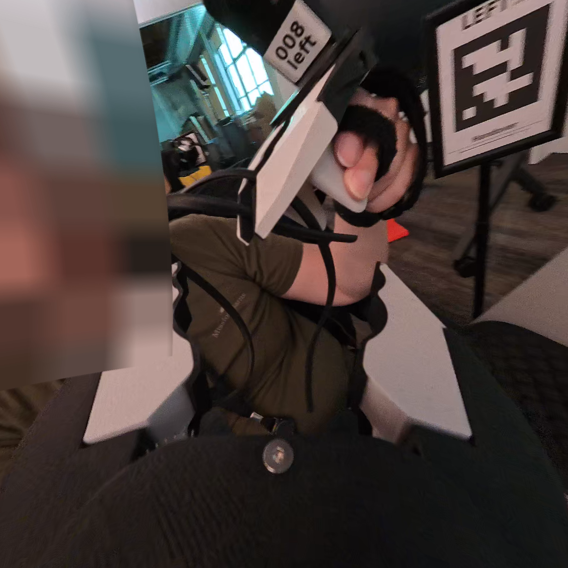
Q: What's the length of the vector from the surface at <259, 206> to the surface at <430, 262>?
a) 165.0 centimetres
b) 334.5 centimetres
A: a) 165.0 centimetres
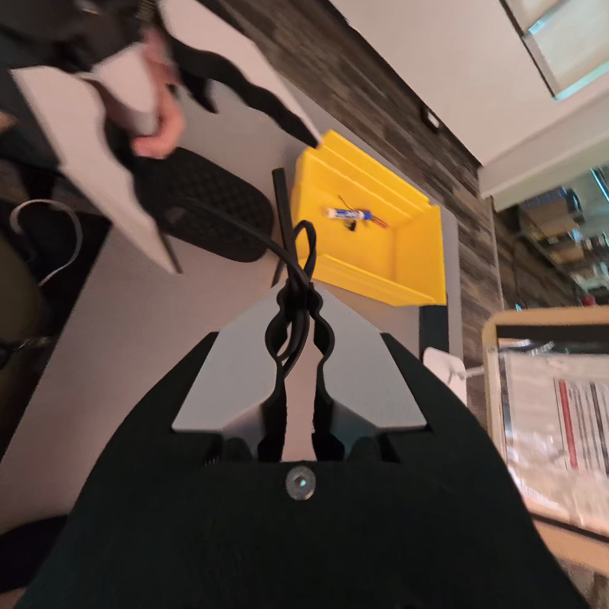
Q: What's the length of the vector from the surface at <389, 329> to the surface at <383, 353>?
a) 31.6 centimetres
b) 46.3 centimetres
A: b) 46.3 centimetres
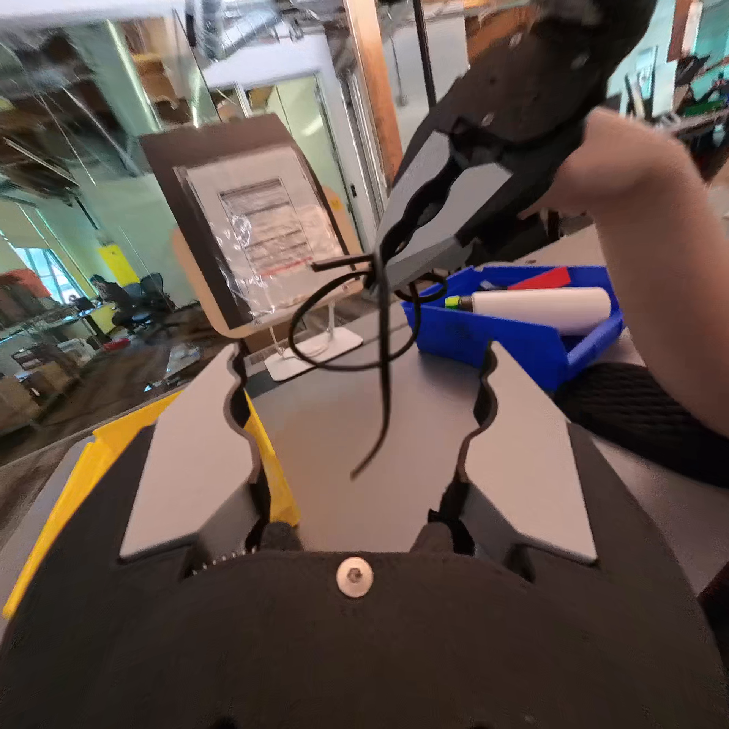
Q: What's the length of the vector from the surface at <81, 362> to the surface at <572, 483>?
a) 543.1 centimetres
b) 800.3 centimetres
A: a) 543.1 centimetres
